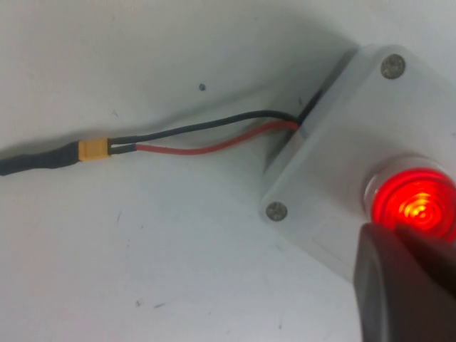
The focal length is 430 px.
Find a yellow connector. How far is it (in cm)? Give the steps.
Location: (93, 149)
Edge pixels: (78, 151), (107, 148)
Apparent span = √((107 - 78)² + (151 - 148)²) = 29 px
Actual span ≈ 1.6 cm
Depth = focal length × actual span / apparent span = 430 × 1.6 / 29 = 23.7 cm
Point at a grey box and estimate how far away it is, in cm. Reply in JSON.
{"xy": [335, 142], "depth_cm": 14.0}
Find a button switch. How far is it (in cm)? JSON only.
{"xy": [416, 203], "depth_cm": 12.9}
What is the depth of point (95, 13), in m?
0.212
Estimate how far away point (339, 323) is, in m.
0.236
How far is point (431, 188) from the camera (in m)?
0.127
